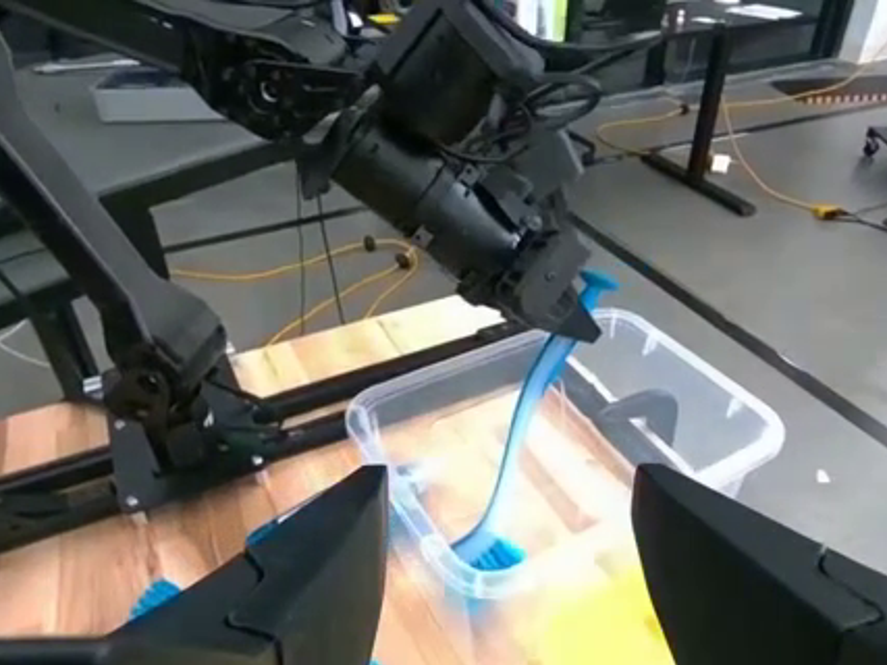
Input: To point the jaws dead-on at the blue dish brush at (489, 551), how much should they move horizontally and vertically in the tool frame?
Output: right by 0.5 in / down by 10.0 in
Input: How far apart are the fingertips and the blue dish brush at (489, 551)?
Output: about 16.7 in
